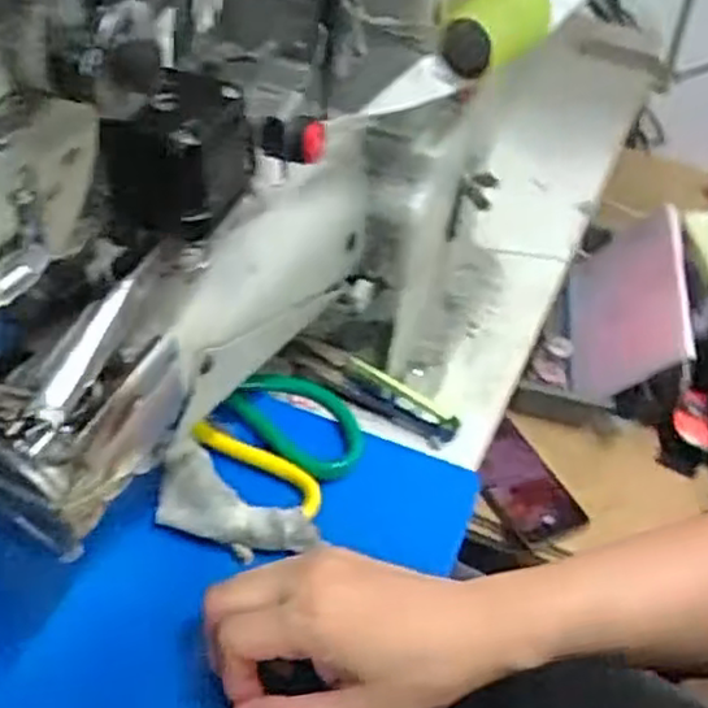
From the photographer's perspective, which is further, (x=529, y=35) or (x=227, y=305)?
(x=529, y=35)

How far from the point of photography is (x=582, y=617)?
40.4 cm

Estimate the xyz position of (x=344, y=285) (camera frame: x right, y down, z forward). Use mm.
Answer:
(-5, -38, 481)

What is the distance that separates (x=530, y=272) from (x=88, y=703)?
449mm

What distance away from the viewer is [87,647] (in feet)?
1.394

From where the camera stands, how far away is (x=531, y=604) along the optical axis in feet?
1.330

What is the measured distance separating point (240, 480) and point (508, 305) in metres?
0.271

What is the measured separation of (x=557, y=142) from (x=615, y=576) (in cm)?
57.9

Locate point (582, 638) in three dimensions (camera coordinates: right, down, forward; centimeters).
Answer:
(10.9, 13.6, 40.1)

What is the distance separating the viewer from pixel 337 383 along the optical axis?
55.7 centimetres

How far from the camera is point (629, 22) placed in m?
0.933

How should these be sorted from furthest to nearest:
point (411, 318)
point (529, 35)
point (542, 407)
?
point (542, 407), point (411, 318), point (529, 35)

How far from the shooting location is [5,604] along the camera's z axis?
420mm

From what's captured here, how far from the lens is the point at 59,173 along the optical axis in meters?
0.246

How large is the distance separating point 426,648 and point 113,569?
17.5 cm

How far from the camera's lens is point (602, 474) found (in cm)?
86.5

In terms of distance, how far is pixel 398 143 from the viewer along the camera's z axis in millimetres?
463

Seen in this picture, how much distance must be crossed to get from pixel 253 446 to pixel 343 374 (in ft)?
0.293

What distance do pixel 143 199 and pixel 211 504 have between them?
202 mm

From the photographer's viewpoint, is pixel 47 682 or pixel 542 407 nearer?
pixel 47 682

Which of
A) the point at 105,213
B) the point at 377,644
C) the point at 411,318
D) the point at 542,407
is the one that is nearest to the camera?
the point at 105,213

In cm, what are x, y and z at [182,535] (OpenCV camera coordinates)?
(-9.4, 10.0, 45.8)

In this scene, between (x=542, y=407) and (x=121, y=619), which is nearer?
(x=121, y=619)
